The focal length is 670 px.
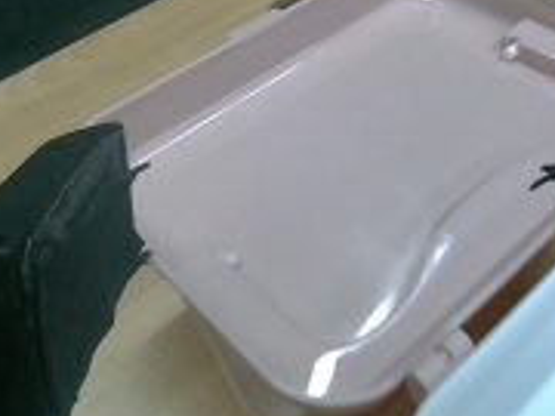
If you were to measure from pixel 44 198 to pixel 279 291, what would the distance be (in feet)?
0.535

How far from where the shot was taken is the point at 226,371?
31.3cm

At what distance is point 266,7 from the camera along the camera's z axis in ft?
1.561

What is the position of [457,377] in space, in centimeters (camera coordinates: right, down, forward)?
(4.7, 4.4, 17.5)

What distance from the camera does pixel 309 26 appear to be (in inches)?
12.16

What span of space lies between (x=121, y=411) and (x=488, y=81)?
0.219 metres

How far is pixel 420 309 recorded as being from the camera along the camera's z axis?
224 millimetres

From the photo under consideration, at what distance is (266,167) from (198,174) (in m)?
0.028

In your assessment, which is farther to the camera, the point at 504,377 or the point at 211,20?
the point at 211,20

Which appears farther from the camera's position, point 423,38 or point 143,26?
point 143,26

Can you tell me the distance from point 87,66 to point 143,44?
0.040 meters

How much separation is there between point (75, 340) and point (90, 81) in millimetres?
374

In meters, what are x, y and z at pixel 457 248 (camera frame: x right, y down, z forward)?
(0.065, 0.014, 0.238)

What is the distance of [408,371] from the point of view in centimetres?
20.4

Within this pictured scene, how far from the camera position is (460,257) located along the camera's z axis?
235 millimetres

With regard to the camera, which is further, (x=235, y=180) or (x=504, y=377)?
(x=235, y=180)

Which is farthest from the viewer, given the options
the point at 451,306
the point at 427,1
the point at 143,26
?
the point at 143,26

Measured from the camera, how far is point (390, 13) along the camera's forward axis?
0.325 metres

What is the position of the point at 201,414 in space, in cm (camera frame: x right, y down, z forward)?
(-3.3, 9.1, 30.1)

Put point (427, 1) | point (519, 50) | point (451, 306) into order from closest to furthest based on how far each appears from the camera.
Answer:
point (451, 306) → point (519, 50) → point (427, 1)

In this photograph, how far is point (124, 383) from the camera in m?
0.311

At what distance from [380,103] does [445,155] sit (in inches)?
1.59

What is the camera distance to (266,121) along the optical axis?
0.290m
